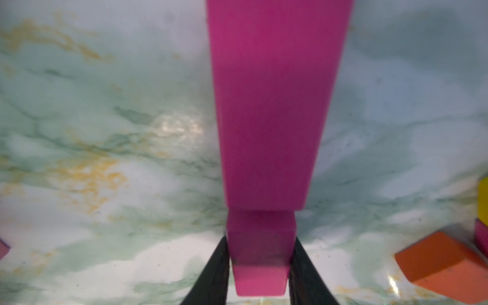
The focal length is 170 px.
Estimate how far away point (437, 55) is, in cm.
5.0
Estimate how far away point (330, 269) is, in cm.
11.5
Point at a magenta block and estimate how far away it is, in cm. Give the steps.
Pixel: (260, 250)
Edge pixels: (229, 252), (292, 254)
Size in the image = √((292 − 229)² + (254 − 252)²) = 63 px
Actual size ≈ 2.8 cm
Distance from the camera = focal length × actual size ÷ size in the image = 170 × 2.8 ÷ 63 = 7.6 cm
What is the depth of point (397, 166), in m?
0.071
